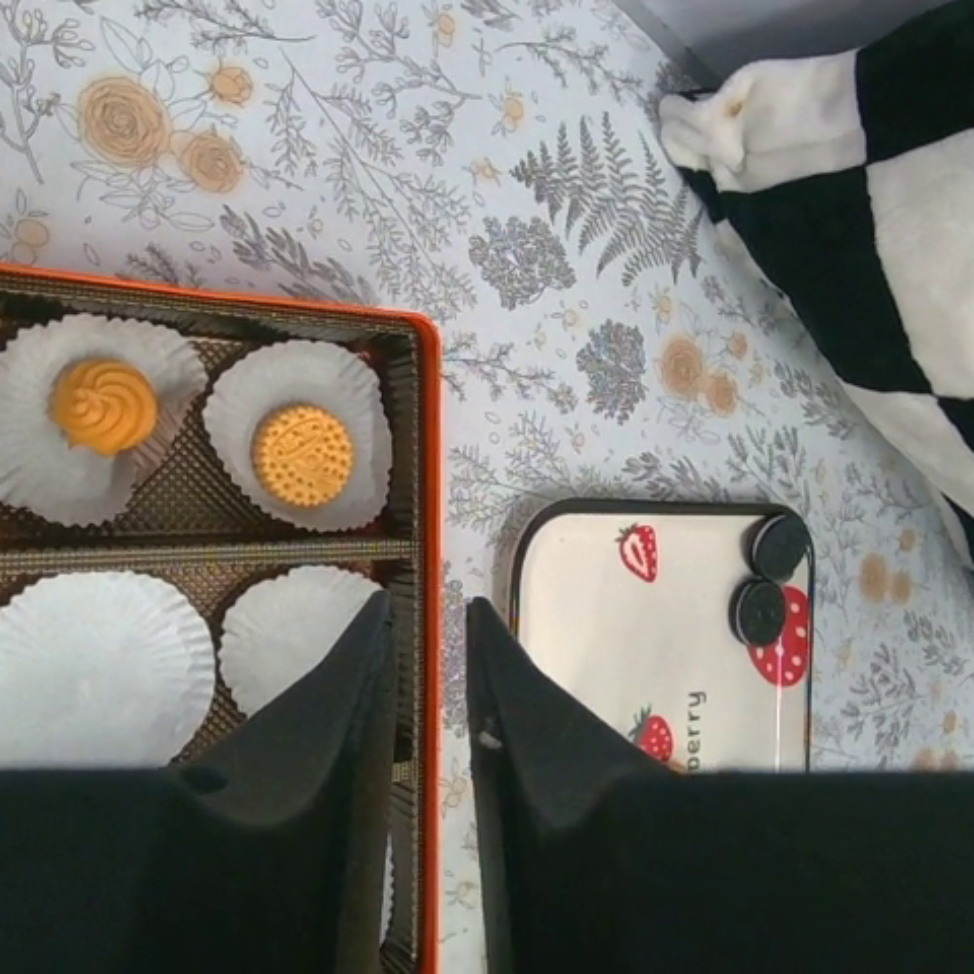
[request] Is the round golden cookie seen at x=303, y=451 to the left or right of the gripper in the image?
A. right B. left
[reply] B
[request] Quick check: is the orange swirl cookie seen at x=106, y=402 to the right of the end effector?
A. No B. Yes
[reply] A
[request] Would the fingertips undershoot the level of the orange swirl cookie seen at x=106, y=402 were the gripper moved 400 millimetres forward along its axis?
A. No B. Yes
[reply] A
